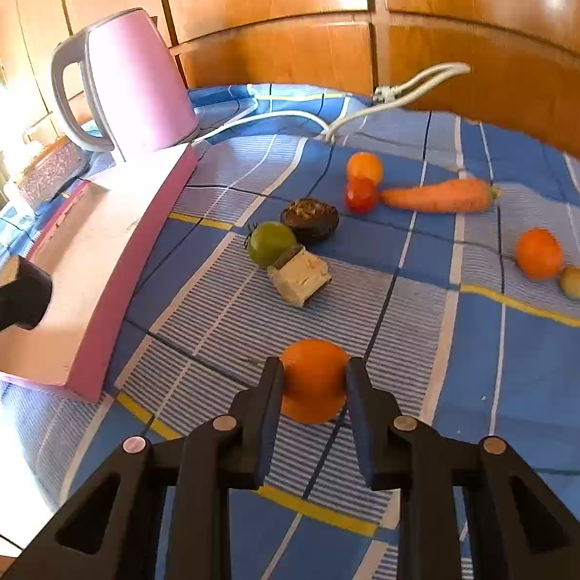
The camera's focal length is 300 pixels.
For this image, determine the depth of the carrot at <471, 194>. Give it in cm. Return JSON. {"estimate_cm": 21.6}
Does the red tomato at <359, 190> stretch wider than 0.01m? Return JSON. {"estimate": true}
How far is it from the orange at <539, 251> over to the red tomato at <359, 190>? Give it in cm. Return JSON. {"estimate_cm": 14.7}
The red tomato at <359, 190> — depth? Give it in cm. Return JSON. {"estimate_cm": 23.0}
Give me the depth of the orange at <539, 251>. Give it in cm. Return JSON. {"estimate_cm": 16.7}
